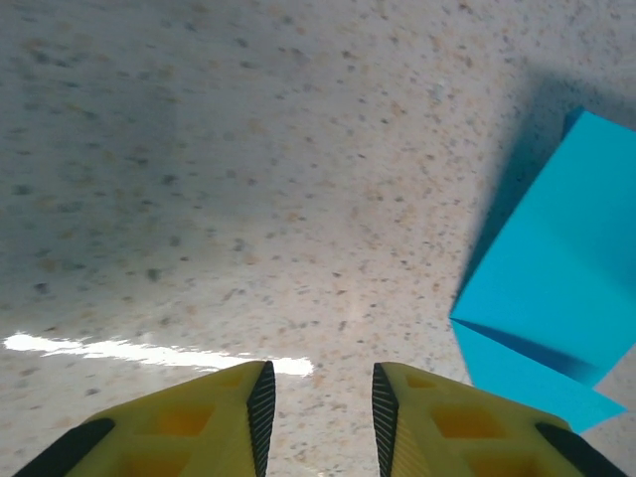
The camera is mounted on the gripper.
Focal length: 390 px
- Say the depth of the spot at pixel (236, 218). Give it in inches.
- 4.8 in
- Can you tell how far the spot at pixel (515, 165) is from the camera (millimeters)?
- 173 mm
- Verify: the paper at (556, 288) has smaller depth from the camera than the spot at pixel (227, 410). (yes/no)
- No
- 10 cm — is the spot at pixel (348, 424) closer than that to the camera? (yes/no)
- No
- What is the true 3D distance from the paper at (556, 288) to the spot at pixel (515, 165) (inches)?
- 2.3 in
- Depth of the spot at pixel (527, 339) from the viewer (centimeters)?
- 18.5 cm
